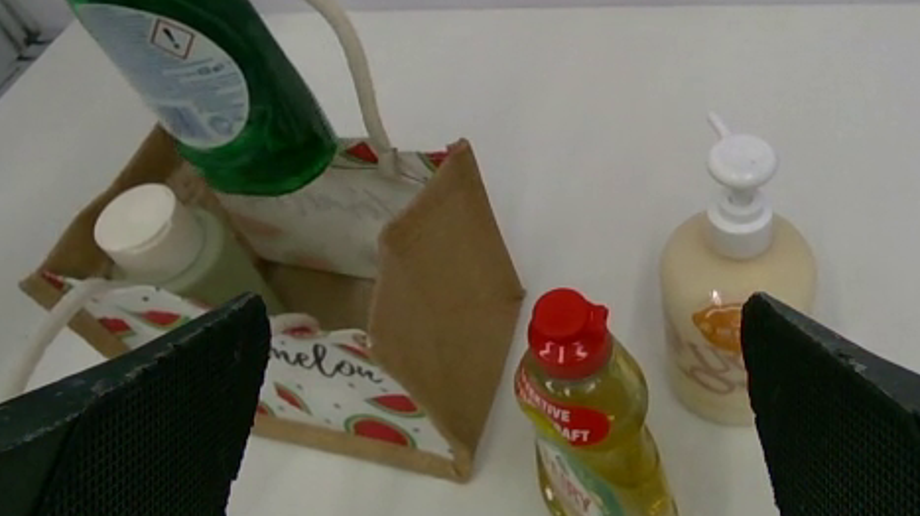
side offset from the gripper to the bottle at x=737, y=251 (mm; use signs: + is right) = 106
left/right shift for the white lid at x=150, y=233 (mm; positive means right) = -196
the bottle at x=737, y=251 ahead of fingertips along the gripper's pointing direction (mm) = 133
viewer distance to the white lid at x=150, y=233 (mm) = 417
